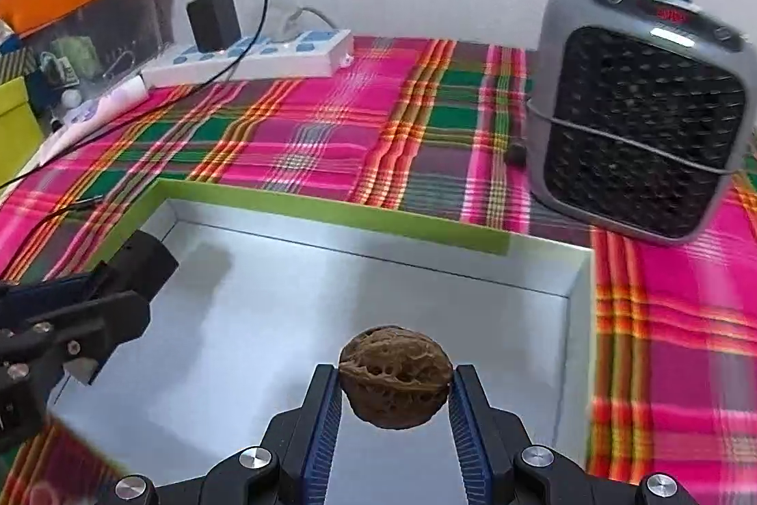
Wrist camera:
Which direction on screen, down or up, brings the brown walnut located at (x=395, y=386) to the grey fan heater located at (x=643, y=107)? Up.
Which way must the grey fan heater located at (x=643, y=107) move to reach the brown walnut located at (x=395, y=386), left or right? Left.
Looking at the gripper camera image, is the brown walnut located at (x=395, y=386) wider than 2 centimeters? Yes.
